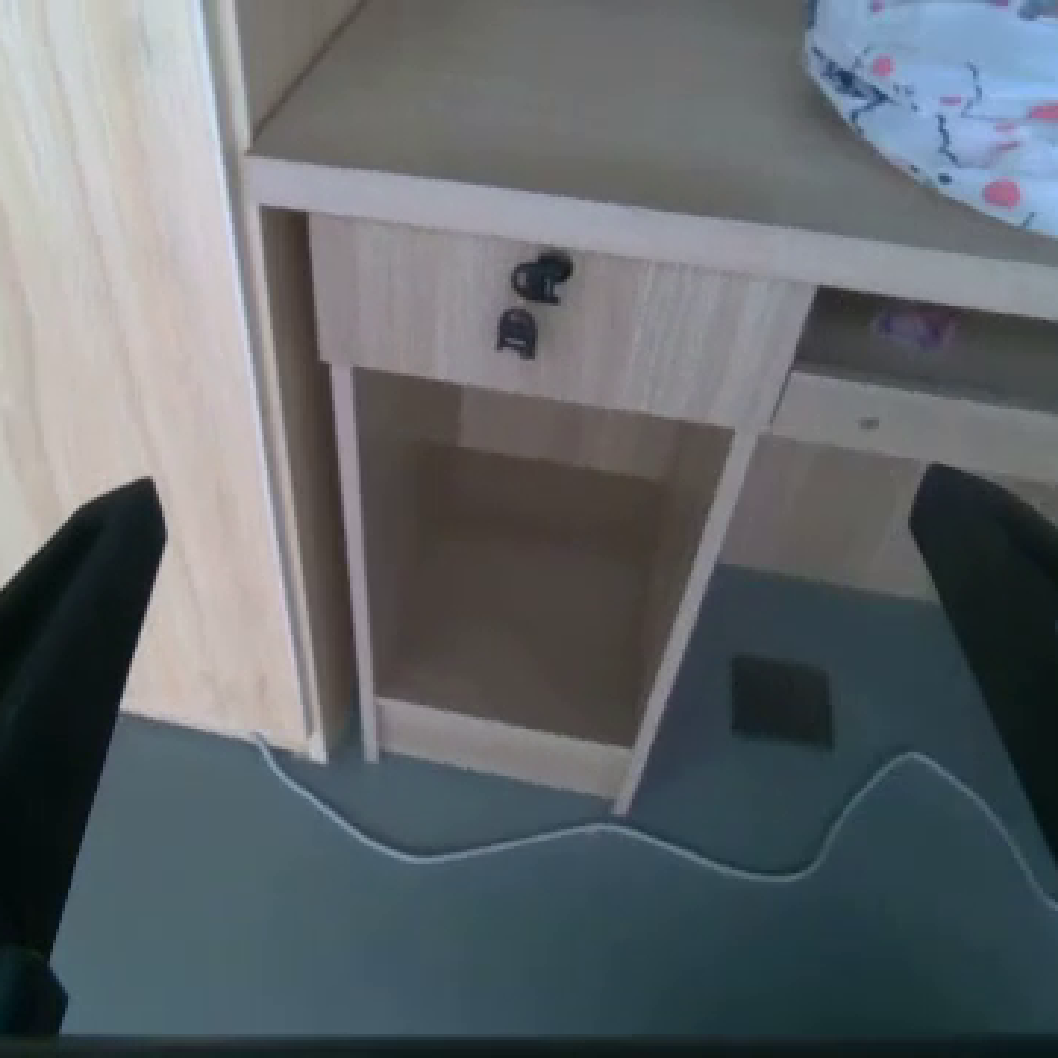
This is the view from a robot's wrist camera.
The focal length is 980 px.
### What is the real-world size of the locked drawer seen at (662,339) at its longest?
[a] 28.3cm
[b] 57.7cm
[a]

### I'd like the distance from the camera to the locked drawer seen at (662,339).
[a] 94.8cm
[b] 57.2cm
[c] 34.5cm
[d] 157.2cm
[b]

